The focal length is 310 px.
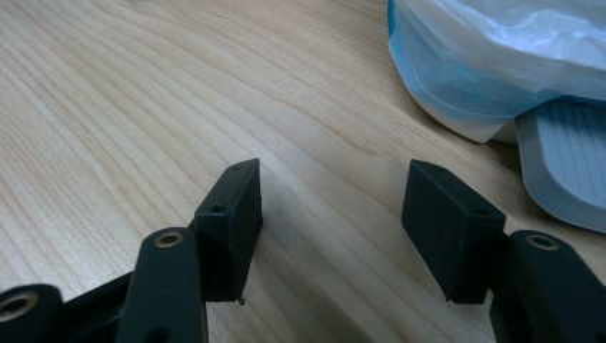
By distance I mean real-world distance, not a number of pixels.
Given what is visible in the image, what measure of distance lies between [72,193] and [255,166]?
7.8 centimetres

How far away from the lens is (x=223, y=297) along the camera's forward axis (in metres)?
0.069

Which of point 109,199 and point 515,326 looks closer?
point 515,326

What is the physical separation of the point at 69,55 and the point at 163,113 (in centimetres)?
6.7

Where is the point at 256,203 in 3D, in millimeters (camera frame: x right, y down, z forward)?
(-13, 9, 87)

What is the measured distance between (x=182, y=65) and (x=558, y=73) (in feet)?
0.469

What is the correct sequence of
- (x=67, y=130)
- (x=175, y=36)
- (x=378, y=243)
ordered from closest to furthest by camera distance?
(x=378, y=243) < (x=67, y=130) < (x=175, y=36)

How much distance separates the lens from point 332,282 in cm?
9.8

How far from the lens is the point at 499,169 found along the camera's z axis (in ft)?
0.389

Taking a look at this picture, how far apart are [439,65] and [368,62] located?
6.2 centimetres

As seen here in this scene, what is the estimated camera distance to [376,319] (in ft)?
0.303

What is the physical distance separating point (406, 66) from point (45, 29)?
0.184m

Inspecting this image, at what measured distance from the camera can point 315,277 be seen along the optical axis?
9.9 cm

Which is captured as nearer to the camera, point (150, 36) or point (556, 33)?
point (556, 33)

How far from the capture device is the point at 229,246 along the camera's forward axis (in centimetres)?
6.6

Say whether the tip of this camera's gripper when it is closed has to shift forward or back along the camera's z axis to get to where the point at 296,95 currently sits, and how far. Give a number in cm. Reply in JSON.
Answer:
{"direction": "forward", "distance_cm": 2.6}

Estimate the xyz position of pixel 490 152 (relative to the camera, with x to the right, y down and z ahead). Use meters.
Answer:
(0.075, -0.008, 0.123)

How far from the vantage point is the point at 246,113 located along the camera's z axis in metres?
0.133

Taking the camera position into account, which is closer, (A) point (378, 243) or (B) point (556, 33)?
(B) point (556, 33)

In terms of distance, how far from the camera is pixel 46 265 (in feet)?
0.331

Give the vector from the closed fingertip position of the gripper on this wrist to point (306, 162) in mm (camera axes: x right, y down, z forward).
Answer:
(-7, -10, 8)

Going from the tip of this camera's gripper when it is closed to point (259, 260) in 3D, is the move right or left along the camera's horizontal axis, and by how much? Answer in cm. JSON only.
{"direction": "left", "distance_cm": 2.3}

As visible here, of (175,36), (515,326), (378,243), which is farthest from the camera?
(175,36)

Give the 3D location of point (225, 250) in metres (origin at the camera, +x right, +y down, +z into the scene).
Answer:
(-0.016, 0.017, 0.066)

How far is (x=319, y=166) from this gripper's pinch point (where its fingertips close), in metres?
0.011

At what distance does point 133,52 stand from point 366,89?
0.380 ft

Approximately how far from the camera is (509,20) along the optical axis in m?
0.068
